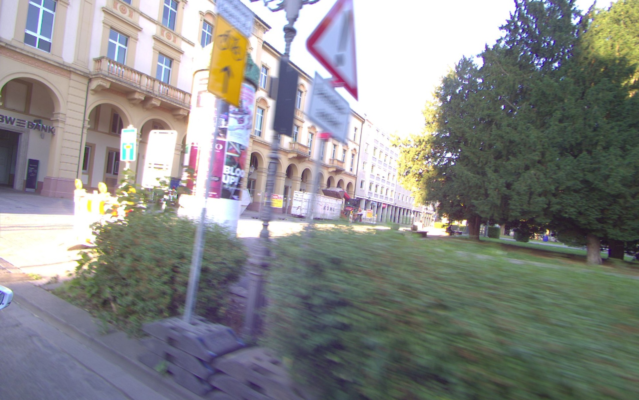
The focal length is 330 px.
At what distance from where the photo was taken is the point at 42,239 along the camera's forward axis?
23.4ft

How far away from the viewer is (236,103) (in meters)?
2.81

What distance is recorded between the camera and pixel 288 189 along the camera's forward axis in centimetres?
4421

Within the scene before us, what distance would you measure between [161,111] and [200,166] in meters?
19.3

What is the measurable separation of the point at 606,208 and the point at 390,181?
53528mm

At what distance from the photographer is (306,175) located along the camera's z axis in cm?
4761

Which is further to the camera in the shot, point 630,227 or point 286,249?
point 630,227

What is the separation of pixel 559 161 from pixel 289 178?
3352cm

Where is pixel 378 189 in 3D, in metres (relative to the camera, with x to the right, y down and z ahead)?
(10.83, -3.50, 61.72)

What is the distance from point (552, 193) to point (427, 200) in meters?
10.9

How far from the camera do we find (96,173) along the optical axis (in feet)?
78.2

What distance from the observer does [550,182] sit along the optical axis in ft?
44.3

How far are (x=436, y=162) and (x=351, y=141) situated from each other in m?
26.3

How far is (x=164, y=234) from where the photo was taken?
354 centimetres

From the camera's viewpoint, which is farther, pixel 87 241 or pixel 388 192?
pixel 388 192

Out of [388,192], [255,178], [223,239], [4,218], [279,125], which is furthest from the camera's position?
[388,192]

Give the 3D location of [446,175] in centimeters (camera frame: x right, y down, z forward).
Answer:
(1069, -273, 2795)

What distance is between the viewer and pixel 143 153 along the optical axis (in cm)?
2656

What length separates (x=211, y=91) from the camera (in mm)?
2530

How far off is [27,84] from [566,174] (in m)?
29.3

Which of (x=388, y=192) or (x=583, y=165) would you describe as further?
(x=388, y=192)

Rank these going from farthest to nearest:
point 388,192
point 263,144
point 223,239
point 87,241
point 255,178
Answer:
1. point 388,192
2. point 255,178
3. point 263,144
4. point 87,241
5. point 223,239

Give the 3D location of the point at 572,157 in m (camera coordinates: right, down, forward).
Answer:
(10.61, -2.07, 13.85)
